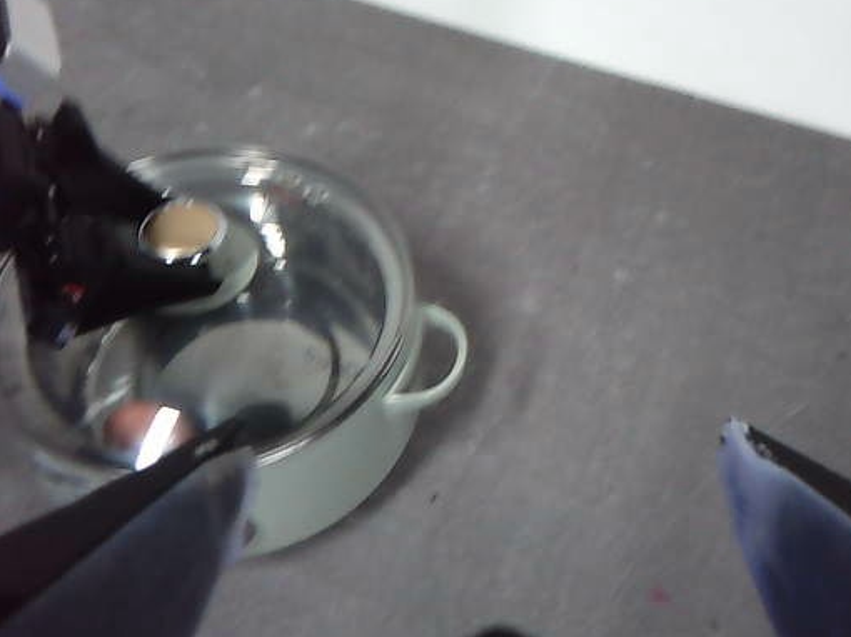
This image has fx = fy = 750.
Check the distance from my fingertips to the pot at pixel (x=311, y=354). Give it in inches. Round it. Answer in a sentence. The gap from the gripper tips to the pot is around 17 inches.
